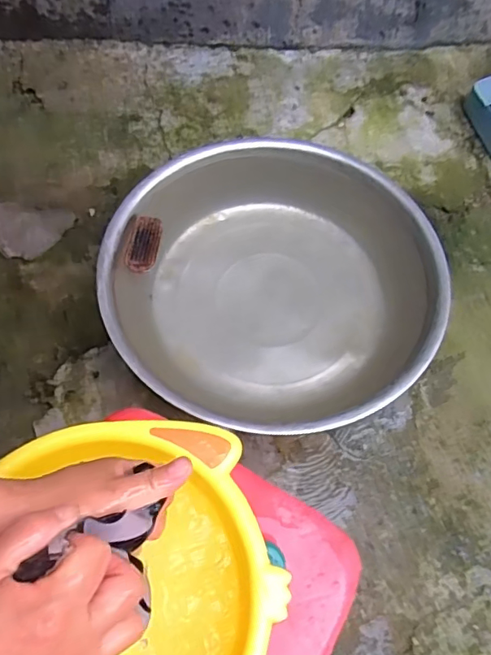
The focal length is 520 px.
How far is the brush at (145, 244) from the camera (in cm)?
103.5
